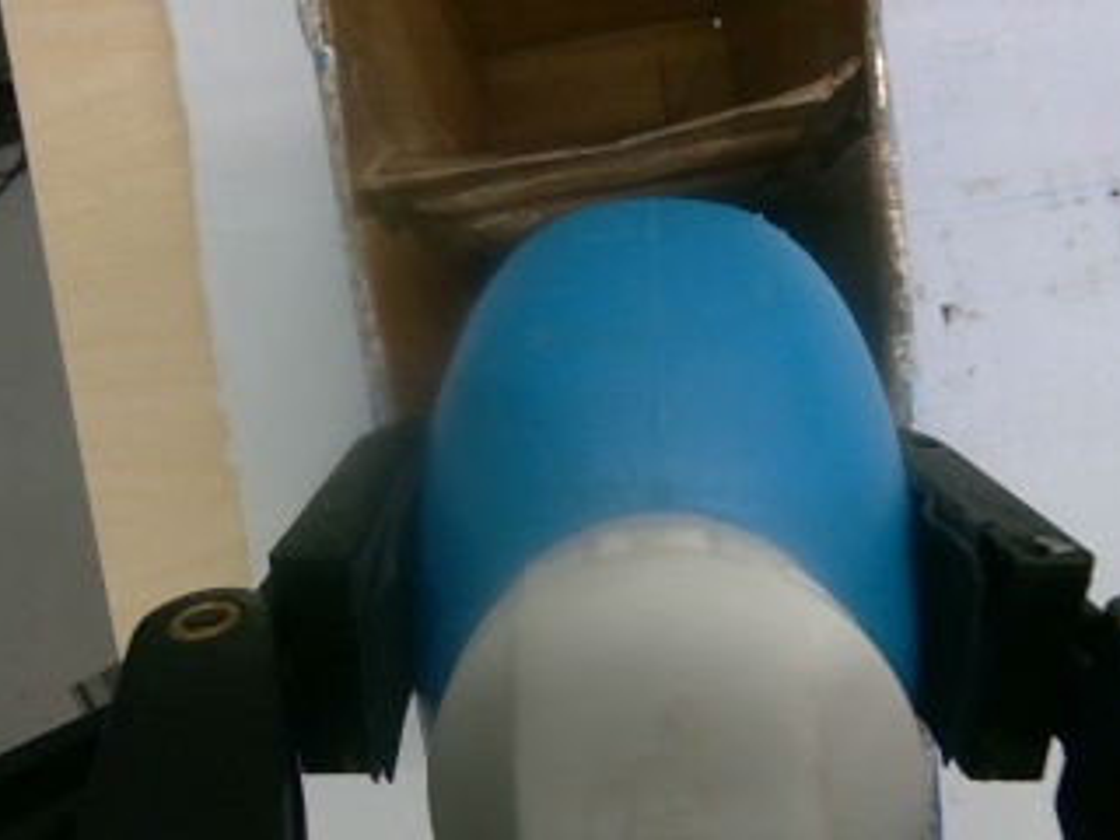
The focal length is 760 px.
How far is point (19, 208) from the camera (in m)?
1.05
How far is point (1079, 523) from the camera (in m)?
0.30
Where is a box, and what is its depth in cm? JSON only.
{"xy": [523, 110], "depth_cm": 30.3}
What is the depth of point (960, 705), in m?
0.08
